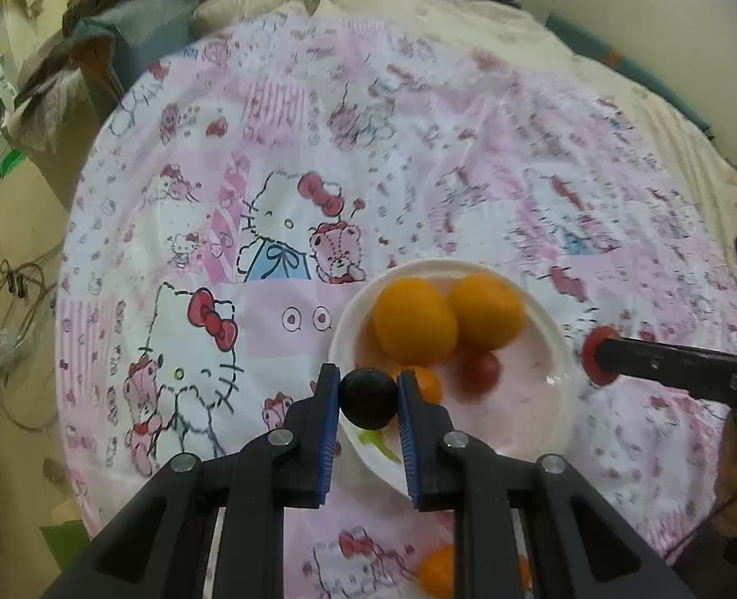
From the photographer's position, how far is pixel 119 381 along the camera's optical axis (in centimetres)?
18.1

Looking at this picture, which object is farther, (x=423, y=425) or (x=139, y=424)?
(x=139, y=424)

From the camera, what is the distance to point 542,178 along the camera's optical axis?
36.1 centimetres

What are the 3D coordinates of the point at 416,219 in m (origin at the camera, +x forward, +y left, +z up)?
(0.304, -0.047, 0.077)

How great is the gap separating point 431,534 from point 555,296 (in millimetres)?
237

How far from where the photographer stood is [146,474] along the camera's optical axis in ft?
0.499

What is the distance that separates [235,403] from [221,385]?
0.60 inches

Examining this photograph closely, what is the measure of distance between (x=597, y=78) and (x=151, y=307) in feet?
4.002

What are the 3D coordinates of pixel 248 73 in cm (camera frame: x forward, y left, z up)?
(35.2, 17.0, 31.9)

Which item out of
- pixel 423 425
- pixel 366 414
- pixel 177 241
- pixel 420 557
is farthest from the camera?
pixel 177 241

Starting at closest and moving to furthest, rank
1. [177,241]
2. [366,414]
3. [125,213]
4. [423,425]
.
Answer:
[423,425], [366,414], [177,241], [125,213]

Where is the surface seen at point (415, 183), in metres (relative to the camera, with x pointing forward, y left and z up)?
(0.323, -0.050, 0.122)

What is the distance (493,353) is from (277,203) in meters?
0.226

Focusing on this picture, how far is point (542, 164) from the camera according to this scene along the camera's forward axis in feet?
1.234

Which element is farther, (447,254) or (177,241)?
(447,254)

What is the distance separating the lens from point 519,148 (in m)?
0.391

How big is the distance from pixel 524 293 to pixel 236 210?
268 mm

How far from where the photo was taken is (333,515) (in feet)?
0.568

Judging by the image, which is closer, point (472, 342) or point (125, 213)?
point (472, 342)

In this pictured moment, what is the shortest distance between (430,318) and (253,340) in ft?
0.401

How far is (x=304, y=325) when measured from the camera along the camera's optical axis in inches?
9.06

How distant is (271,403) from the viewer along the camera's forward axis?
202mm

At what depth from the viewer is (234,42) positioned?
338mm
